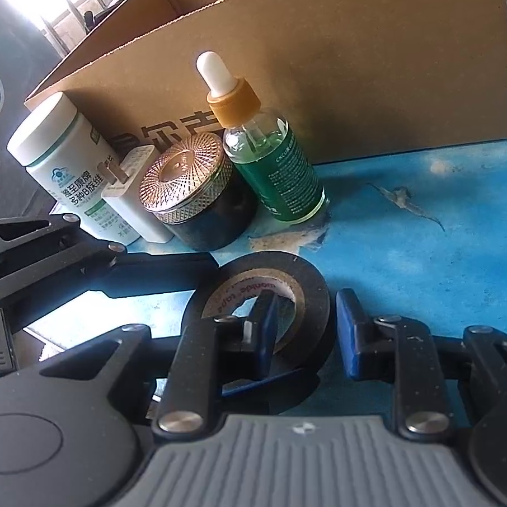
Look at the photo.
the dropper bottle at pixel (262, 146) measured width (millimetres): 31
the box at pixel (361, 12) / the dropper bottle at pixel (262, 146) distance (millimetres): 74
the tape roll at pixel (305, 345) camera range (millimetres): 133
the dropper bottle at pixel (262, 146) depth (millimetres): 189
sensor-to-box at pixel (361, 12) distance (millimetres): 163
